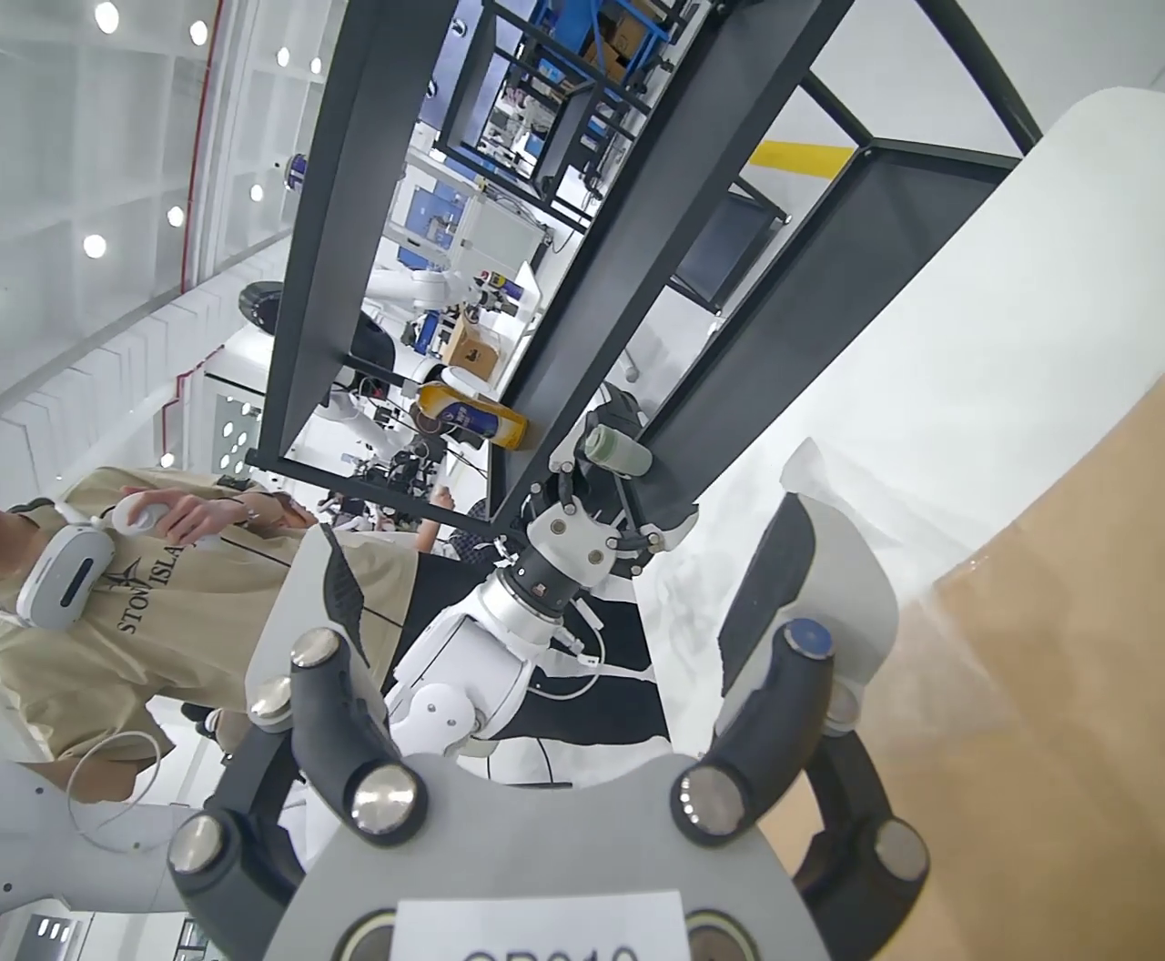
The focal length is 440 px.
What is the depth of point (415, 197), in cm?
321.3
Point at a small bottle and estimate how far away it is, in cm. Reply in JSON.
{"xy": [439, 401], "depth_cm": 68.9}
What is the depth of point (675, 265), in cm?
47.5
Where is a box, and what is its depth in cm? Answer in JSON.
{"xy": [467, 351], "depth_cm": 160.8}
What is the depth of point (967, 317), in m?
0.308
